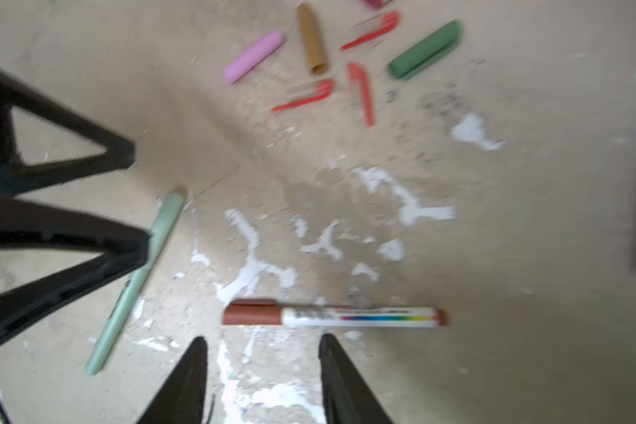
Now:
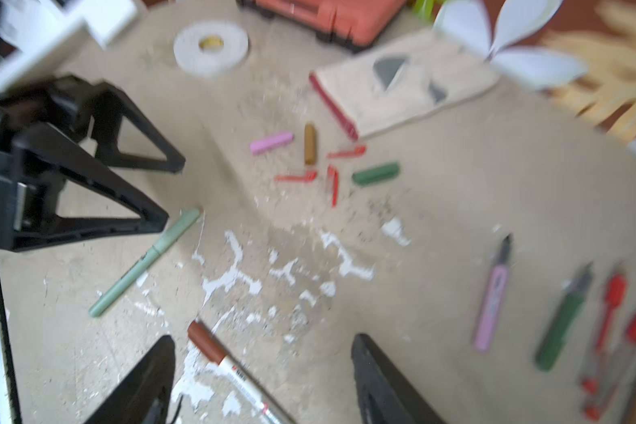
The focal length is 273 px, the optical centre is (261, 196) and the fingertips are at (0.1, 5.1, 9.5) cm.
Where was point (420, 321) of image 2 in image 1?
[541, 261]
